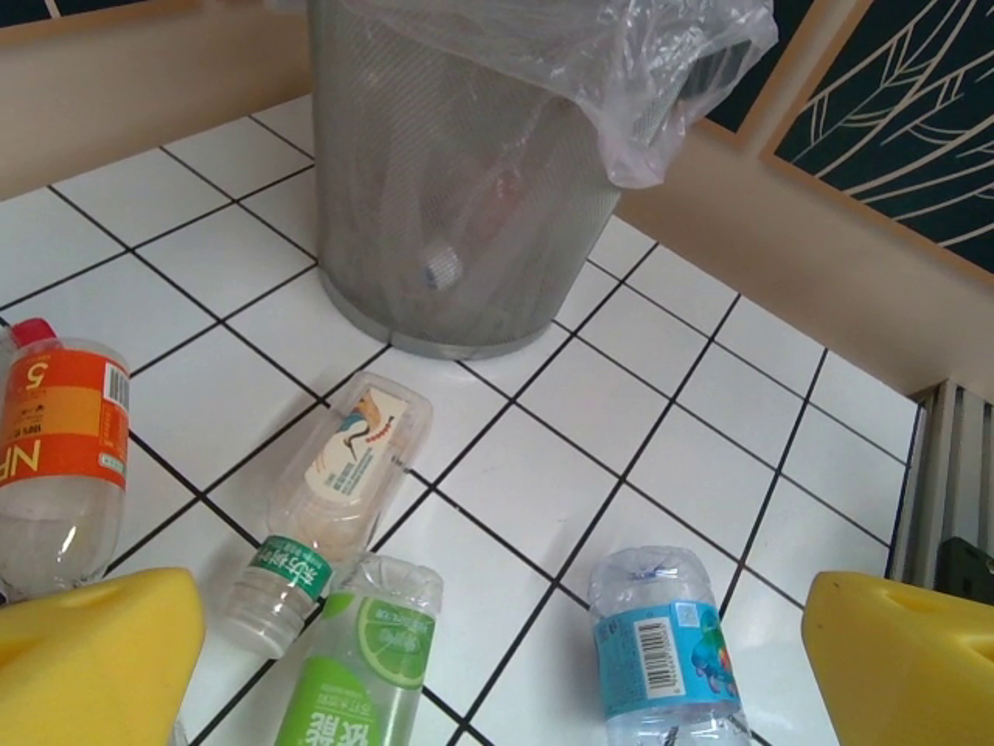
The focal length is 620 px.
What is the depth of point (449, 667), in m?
0.34
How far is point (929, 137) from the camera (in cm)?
53.1
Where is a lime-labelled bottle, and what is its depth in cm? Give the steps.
Pixel: (357, 692)
Opposite edges: (314, 646), (423, 676)
Size in pixels = √((423 − 314)² + (676 − 646)²) = 113 px
Physical size ≈ 5.3 cm
Depth = focal length × physical size ÷ size in pixels = 620 × 5.3 ÷ 113 = 29.1 cm
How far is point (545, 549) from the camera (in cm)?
40.1
